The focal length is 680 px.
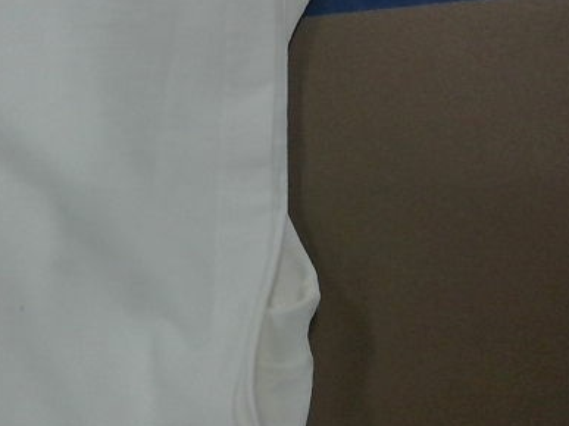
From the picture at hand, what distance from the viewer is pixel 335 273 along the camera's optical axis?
10.83 inches

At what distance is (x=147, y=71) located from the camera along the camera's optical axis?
0.982 feet

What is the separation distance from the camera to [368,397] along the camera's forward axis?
10.51 inches

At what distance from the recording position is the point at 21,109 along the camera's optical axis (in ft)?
1.012

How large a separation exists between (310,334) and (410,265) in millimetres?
48

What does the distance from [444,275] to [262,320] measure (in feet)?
0.236

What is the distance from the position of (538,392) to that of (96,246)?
0.601ft

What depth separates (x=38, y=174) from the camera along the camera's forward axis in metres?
0.301

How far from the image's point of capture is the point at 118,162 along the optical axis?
29.4 centimetres

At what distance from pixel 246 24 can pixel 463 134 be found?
4.07 inches

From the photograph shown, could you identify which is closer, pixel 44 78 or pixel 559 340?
pixel 559 340

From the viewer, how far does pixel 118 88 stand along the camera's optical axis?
0.300m

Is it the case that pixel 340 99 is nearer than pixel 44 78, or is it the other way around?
pixel 340 99

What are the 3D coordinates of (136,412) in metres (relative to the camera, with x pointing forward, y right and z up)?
(0.280, -0.060, -0.080)

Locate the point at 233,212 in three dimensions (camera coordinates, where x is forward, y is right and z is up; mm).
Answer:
(281, -21, 0)

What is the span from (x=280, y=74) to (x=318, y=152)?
0.124 ft

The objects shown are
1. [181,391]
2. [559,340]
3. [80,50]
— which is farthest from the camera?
[80,50]

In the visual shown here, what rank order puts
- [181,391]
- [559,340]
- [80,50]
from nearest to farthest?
[559,340] → [181,391] → [80,50]

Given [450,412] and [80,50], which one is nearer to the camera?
[450,412]

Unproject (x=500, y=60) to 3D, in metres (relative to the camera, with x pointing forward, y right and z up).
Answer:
(0.272, 0.086, 0.061)

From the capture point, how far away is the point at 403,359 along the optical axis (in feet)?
0.872

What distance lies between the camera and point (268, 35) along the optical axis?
0.946 feet

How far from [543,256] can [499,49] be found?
3.27 inches
